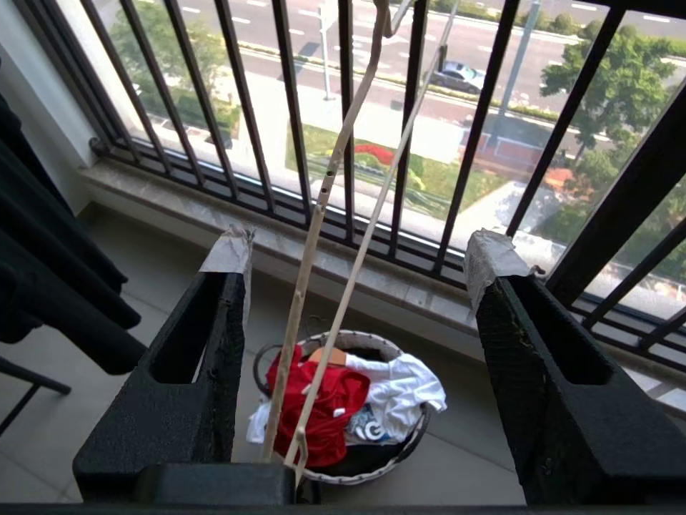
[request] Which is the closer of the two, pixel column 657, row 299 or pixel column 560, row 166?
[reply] pixel column 560, row 166
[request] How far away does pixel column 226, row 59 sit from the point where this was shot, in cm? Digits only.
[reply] 98.2
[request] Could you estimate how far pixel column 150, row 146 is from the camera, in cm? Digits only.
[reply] 151.3
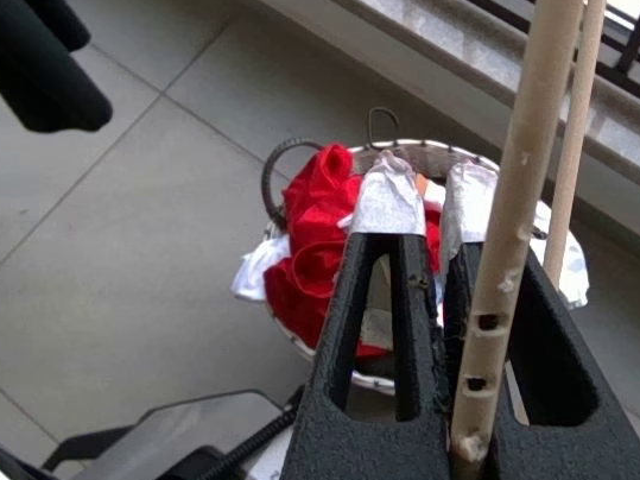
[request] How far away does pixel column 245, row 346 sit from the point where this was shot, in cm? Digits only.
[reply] 134.3
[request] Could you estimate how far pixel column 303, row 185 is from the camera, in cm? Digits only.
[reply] 104.0
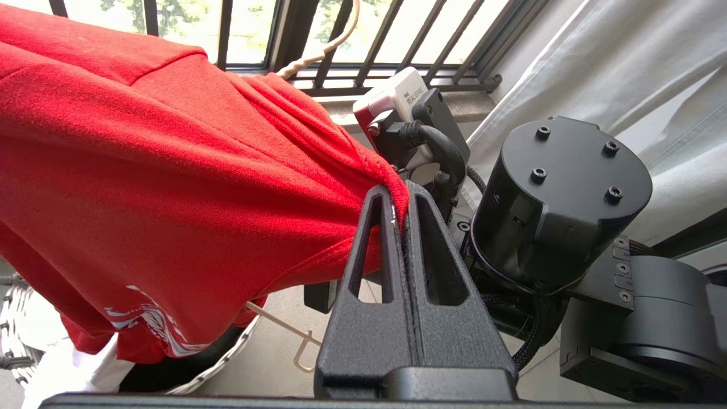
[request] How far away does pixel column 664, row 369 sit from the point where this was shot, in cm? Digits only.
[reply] 18.5
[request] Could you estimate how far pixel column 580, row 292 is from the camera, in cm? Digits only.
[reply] 20.2
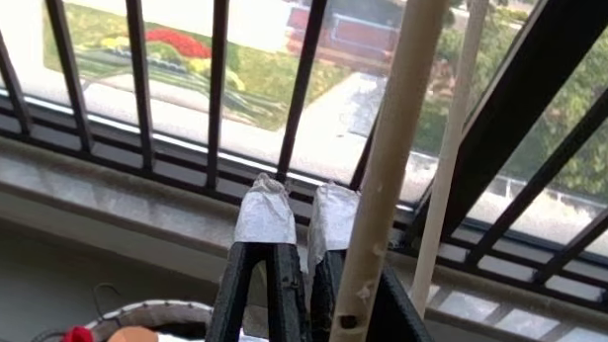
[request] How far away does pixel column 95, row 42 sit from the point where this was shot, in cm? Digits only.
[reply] 102.8
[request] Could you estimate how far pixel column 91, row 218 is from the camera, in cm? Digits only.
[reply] 127.2
